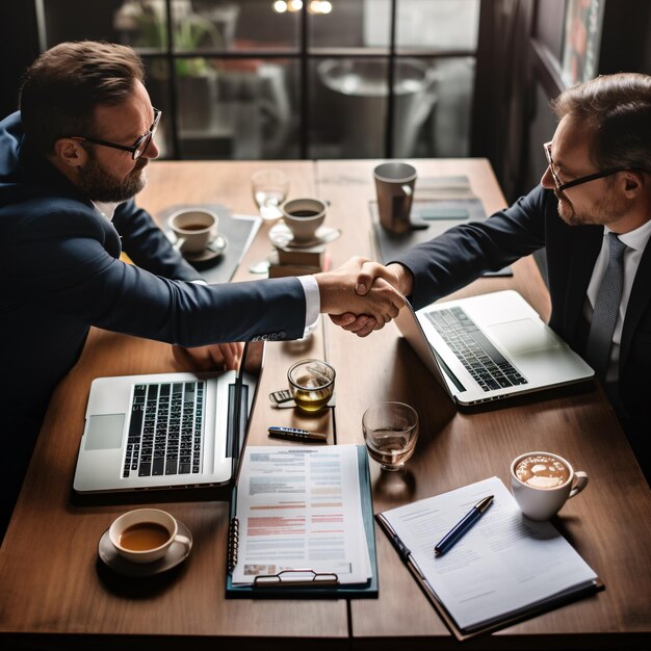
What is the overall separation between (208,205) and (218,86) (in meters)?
2.68

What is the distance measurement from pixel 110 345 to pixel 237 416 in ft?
1.74

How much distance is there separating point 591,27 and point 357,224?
2.85ft

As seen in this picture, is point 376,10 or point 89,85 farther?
point 376,10

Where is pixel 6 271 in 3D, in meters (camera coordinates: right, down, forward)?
(-0.61, -0.10, 1.58)

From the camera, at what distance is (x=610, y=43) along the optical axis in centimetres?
222

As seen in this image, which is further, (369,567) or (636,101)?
(636,101)

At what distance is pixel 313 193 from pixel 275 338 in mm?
835

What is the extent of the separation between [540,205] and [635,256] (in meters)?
0.31

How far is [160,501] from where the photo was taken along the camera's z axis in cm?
141

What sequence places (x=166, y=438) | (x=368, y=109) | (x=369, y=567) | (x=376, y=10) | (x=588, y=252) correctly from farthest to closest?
(x=376, y=10) > (x=368, y=109) > (x=588, y=252) > (x=166, y=438) > (x=369, y=567)

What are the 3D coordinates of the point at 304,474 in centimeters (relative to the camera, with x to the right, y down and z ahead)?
(-4, 26, 146)

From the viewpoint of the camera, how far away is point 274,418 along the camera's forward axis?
1.59m

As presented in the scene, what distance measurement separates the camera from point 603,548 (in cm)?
131

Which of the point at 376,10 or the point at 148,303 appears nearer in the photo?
the point at 148,303

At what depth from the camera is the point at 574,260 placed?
72.9 inches

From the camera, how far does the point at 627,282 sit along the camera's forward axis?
174cm

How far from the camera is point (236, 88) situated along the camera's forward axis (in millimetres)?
4871

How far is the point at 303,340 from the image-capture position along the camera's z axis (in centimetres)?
183

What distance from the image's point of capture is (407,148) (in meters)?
4.43

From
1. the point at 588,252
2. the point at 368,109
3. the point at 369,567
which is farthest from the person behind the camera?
the point at 368,109

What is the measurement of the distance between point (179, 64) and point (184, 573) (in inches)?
117

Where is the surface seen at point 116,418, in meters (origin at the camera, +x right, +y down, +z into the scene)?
(-0.40, 0.18, 1.58)
